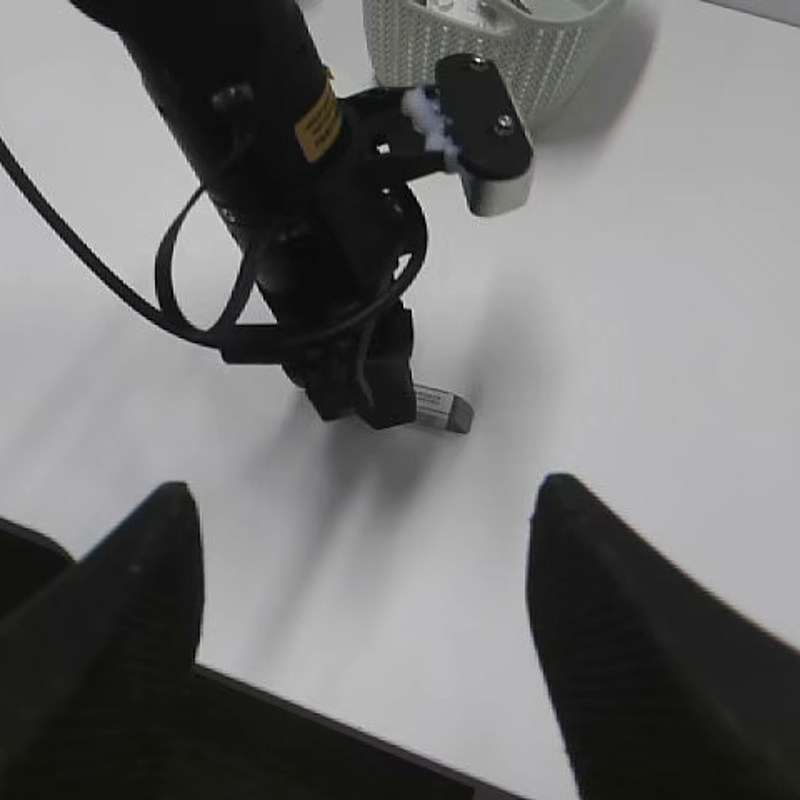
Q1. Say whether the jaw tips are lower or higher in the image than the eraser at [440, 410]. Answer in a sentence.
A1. The jaw tips are lower in the image.

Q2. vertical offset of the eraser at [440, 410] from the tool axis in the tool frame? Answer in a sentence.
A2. The up/down move of the end effector in its own frame that lines it up with the eraser at [440, 410] is 10.3 cm down.

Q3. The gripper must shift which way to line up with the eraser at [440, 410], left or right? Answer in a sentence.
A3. The lateral correction needed for the eraser at [440, 410] is to the right.

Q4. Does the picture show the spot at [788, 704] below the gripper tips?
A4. Yes.

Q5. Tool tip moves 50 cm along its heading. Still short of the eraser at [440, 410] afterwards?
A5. No

